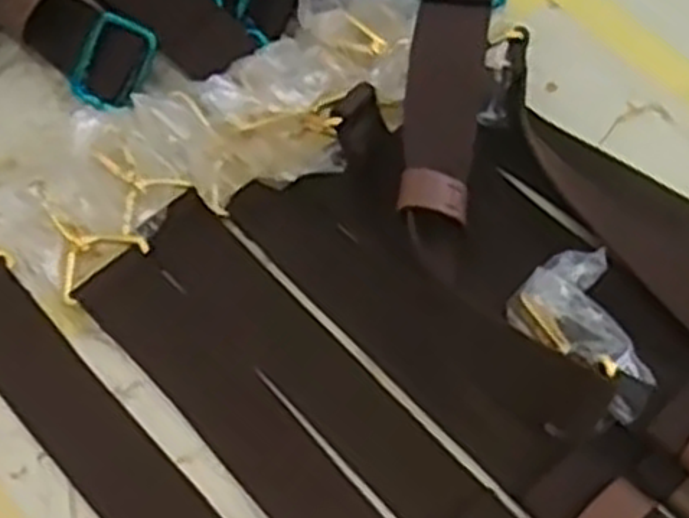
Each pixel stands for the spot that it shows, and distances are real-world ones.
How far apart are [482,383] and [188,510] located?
0.421 feet

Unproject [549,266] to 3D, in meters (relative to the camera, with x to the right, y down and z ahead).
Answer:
(0.085, 0.003, 0.411)

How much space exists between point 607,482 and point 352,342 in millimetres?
122

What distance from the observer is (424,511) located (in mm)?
388

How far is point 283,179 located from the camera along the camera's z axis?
0.469m

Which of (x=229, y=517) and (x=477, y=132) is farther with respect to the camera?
(x=477, y=132)

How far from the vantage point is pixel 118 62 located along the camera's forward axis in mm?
511

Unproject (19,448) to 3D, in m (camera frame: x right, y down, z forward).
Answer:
(-0.133, 0.078, 0.428)

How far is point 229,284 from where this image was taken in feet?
1.504

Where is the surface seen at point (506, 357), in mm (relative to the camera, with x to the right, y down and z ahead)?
(67, 40, 409)

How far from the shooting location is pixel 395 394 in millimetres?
417

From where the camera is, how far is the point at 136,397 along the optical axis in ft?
1.424

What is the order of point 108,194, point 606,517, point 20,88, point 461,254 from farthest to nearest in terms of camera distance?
point 20,88 → point 108,194 → point 461,254 → point 606,517

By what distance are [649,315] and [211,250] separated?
0.197 metres

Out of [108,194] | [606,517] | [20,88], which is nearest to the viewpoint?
[606,517]

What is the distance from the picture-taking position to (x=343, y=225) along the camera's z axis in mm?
454

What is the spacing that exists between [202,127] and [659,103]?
8.78 inches

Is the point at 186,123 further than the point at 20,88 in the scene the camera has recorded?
No

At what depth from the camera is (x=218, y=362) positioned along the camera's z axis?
44.0 cm

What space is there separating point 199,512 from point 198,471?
0.061ft

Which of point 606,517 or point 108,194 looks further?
point 108,194

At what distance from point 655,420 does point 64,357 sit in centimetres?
24.9

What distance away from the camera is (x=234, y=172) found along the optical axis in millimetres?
480
